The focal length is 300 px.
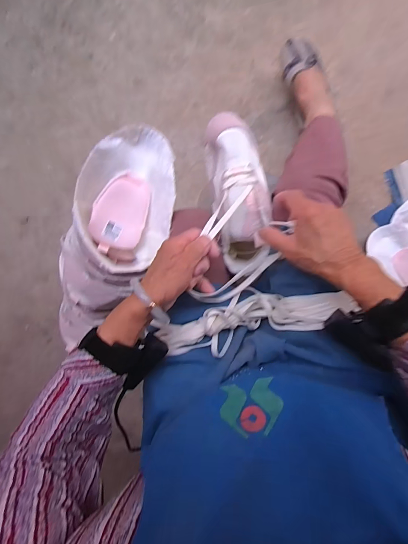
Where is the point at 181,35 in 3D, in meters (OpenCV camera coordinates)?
(-0.063, -0.654, 0.818)

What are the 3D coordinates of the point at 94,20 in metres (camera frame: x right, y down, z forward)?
(-0.326, -0.746, 0.877)

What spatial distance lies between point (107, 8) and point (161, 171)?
0.78 metres

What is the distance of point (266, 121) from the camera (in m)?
0.77

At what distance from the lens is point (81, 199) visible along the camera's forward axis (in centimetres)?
42.7

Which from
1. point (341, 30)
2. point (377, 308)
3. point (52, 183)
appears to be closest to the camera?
point (377, 308)

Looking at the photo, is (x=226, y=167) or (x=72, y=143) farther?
(x=72, y=143)

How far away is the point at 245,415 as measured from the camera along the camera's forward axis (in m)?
0.30

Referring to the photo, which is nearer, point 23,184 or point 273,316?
point 273,316

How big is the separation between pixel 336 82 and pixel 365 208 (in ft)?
1.08

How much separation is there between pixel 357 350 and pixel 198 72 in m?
0.82

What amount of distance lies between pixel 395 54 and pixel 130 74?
0.70 metres

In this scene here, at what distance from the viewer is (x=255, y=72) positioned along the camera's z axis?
78.6 centimetres

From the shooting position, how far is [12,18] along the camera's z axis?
0.92 meters

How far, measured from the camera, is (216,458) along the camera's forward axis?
0.28m

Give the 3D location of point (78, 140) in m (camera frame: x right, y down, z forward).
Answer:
(-0.366, -0.386, 0.864)

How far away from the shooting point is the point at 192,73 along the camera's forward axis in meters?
0.81

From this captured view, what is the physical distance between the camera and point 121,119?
0.85 metres

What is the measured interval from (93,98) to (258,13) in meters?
0.51

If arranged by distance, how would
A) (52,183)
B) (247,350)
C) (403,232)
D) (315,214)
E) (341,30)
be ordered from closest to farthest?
(315,214) → (247,350) → (403,232) → (341,30) → (52,183)

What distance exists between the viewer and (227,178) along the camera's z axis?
0.43 m

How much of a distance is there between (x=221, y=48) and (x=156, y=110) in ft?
0.78

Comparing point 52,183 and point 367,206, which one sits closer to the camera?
point 367,206
